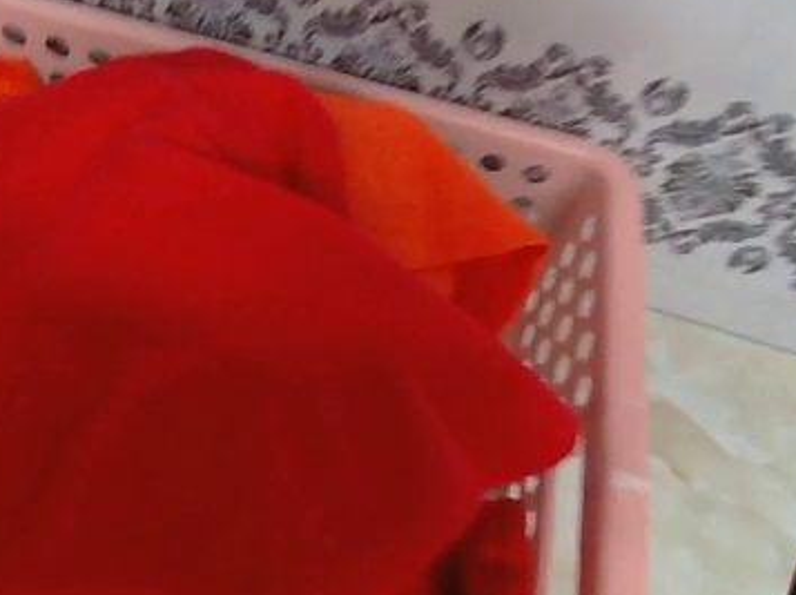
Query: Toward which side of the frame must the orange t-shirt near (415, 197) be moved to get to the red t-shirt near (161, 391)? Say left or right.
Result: Left
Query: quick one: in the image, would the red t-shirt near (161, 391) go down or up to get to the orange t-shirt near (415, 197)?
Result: Up
